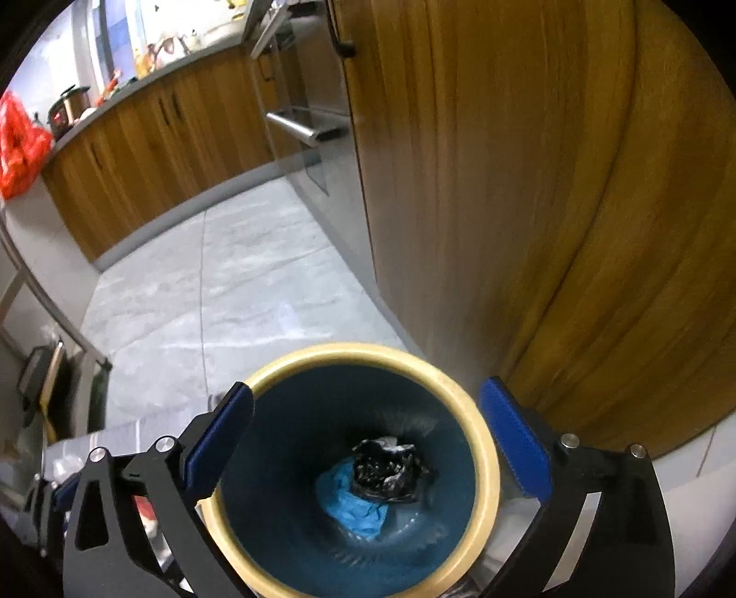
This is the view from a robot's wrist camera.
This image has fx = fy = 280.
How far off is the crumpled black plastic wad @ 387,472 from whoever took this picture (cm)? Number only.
33.2
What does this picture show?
A gripper with blue-padded jaws is positioned over an open, nearly empty bin in a kitchen with wooden cabinets.
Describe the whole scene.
This is a kitchen with wood-grain cabinets, a dark countertop and a pale grey tiled floor. In the foreground, a black gripper with blue pads is over a round dark bin with a yellowish rim, which holds crumpled black and blue material. A red plastic bag and a cooking pot are in the background on the left.
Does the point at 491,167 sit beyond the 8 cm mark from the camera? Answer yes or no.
yes
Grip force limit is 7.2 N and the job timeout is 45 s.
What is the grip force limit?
7.2 N
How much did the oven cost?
Can't tell from the photo.
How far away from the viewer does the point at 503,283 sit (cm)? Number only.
19.6
